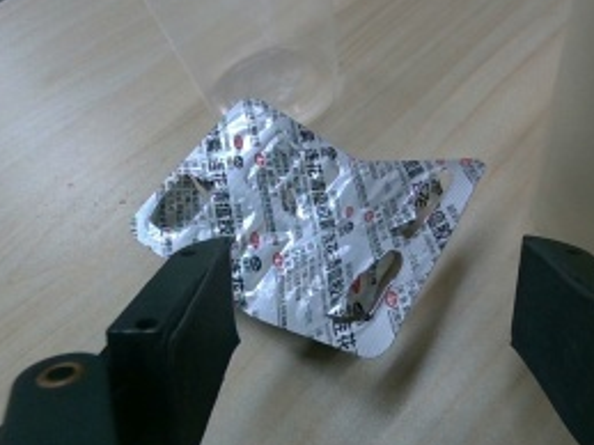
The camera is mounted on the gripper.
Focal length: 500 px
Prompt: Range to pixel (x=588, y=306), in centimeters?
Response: 7.3 centimeters

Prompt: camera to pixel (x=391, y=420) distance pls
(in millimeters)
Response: 113 millimeters

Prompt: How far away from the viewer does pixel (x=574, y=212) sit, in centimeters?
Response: 10.8 centimeters

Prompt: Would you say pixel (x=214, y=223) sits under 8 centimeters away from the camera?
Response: No

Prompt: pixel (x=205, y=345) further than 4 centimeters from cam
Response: Yes

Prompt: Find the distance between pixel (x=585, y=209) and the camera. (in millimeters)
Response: 107 millimeters

